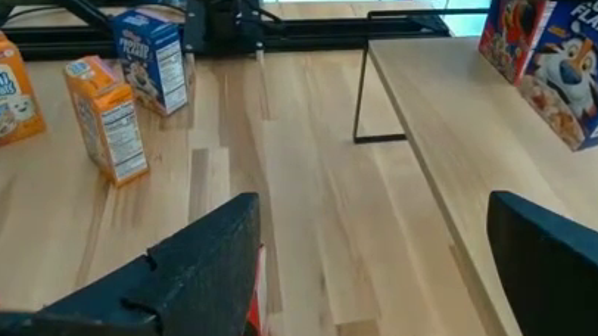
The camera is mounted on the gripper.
If the image were mirrored left to right before planning, on which side, left or right, would the blue cereal box seen at (146, 34) appear? right
Sorting the image centre and the blue cereal box seen at (146, 34) by x descending, which comes first, the centre or the object? the centre
